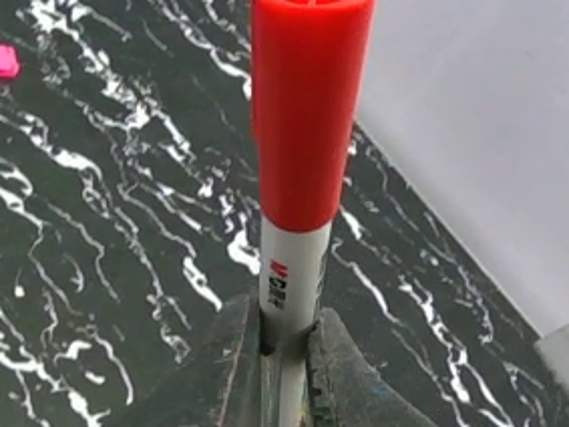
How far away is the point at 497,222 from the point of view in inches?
29.91

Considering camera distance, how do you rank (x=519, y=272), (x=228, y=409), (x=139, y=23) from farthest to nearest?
(x=519, y=272) > (x=139, y=23) > (x=228, y=409)

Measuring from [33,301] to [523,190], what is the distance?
46.7 cm

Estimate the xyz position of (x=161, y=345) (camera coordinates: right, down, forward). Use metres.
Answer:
(-0.075, 0.081, 0.486)

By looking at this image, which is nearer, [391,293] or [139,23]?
[391,293]

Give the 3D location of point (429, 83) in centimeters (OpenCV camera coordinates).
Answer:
(14.2, -12.7, 77.4)

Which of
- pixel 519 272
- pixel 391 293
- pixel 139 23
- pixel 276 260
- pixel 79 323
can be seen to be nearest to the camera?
pixel 276 260

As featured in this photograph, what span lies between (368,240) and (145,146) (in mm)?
201

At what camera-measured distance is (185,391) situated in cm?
10.1

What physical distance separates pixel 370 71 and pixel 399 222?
0.616ft

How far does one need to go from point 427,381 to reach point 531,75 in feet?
0.983

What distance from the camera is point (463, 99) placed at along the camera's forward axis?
754 millimetres

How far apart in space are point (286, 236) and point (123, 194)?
1.510 feet

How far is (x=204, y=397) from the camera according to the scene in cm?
9.9

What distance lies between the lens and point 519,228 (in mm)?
746

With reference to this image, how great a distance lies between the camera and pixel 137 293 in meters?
0.503

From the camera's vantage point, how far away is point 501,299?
27.85 inches

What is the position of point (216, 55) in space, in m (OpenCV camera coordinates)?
(-0.062, -0.144, 0.727)

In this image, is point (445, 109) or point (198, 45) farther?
point (445, 109)

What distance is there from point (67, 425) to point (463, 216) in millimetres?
468

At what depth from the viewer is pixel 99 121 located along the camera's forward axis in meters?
0.588

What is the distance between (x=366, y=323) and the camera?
0.595 meters
